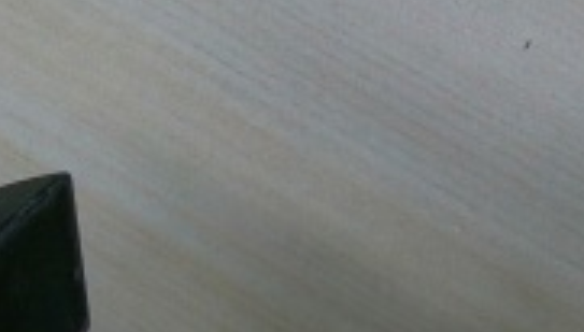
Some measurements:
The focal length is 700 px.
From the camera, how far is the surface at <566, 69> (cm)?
Its depth is about 13.2 centimetres.
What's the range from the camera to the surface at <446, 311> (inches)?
Looks like 5.0 inches.
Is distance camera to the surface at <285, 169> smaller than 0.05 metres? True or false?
false
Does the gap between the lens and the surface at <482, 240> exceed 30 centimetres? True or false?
false
